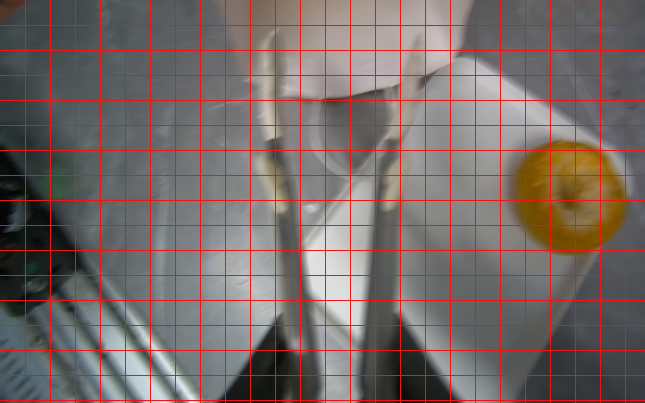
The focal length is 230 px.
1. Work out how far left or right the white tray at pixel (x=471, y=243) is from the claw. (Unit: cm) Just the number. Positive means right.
13.6
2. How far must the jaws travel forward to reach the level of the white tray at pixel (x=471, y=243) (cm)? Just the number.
11.9
